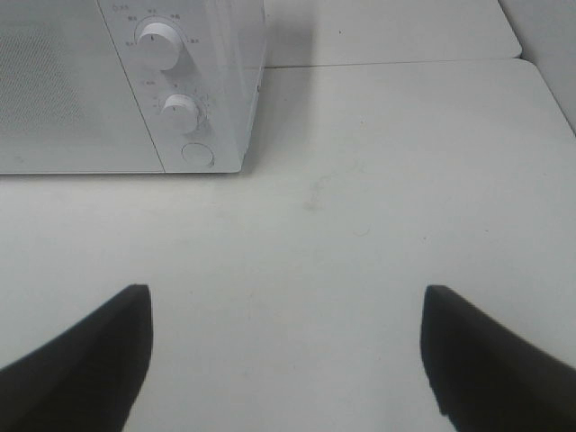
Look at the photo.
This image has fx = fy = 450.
The horizontal offset in the image from the tool tip to the knob at (x=160, y=45) is 10.5 cm left.
The gripper's remaining advance to be level with the knob at (x=160, y=45) is 31.7 cm.
Aligning the TCP with the round button at (x=196, y=153) requires a shift to the left.
To be level with the round button at (x=196, y=153), the gripper must still advance 39.5 cm.
